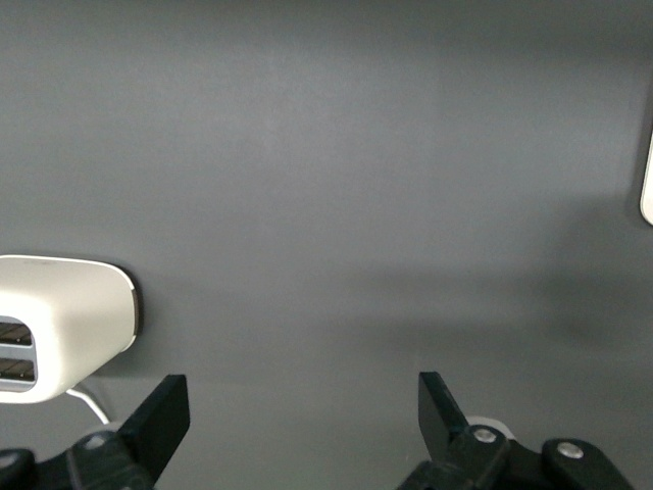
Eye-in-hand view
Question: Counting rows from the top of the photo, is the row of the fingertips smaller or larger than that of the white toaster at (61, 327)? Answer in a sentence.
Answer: The row number is larger for the fingertips.

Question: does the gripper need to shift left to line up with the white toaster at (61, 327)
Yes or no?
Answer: yes

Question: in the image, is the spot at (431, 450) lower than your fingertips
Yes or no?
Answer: Yes.

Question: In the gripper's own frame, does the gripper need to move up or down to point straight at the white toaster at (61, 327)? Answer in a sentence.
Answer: Move down.

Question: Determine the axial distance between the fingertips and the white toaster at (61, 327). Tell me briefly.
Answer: Estimated 259mm.

